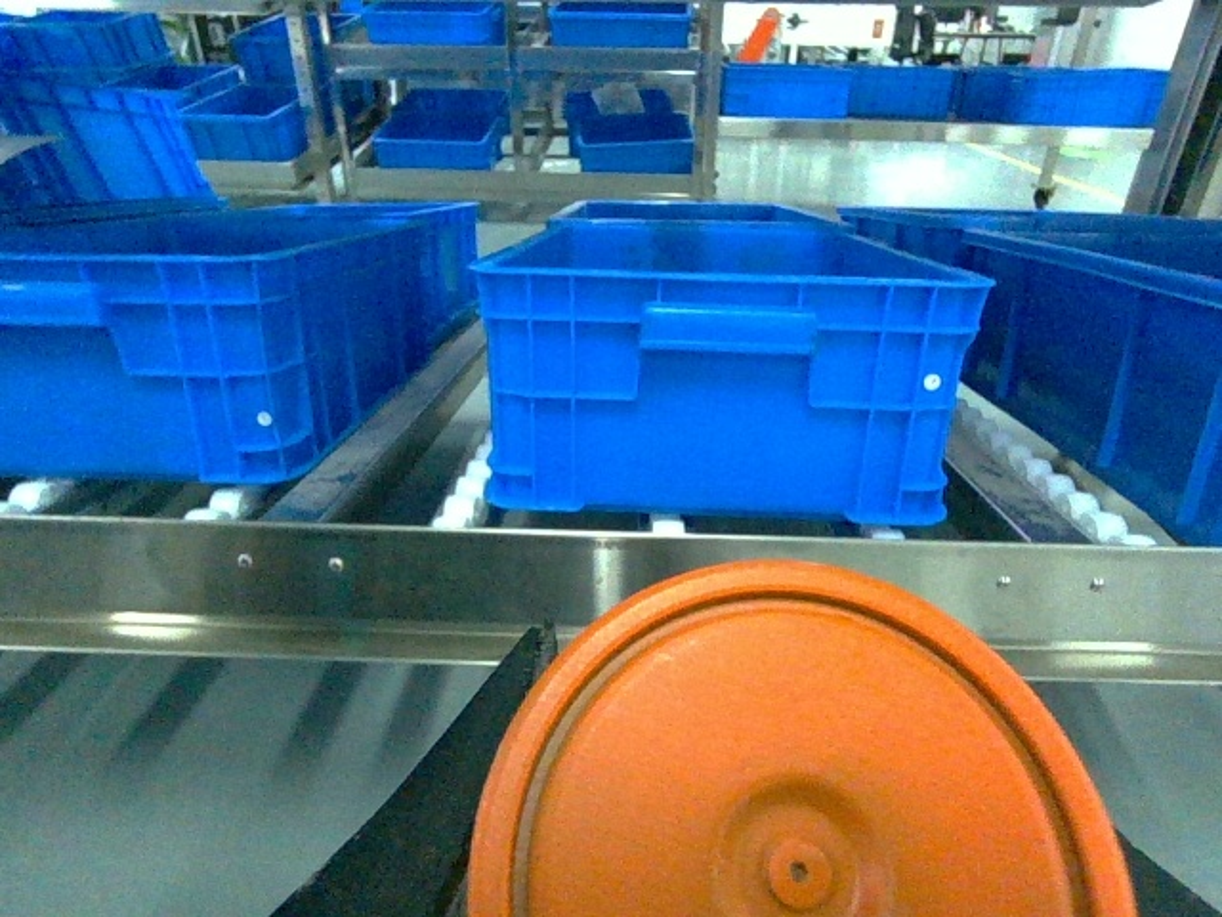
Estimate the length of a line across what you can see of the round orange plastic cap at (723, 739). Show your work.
True span ≈ 4.9 cm
Endpoints: (506, 739), (1064, 739)
Span in pixels = 1064 − 506 = 558 px
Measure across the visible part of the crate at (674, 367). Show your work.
True span ≈ 29.4 cm
Endpoints: (489, 360), (957, 378)
Span in pixels = √((957 − 489)² + (378 − 360)²) = 468 px
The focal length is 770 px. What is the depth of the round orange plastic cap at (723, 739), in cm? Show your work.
Depth = focal length × true span / span in pixels = 770 × 4.9 / 558 = 6.8 cm
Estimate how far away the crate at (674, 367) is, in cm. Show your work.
Depth = focal length × true span / span in pixels = 770 × 29.4 / 468 = 48.4 cm
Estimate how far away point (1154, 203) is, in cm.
124.6
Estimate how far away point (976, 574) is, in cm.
47.4
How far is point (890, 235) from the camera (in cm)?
101.6
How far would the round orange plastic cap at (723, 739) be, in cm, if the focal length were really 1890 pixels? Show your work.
Depth = focal length × true span / span in pixels = 1890 × 4.9 / 558 = 16.6 cm
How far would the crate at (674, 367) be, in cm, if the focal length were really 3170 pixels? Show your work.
Depth = focal length × true span / span in pixels = 3170 × 29.4 / 468 = 199.1 cm
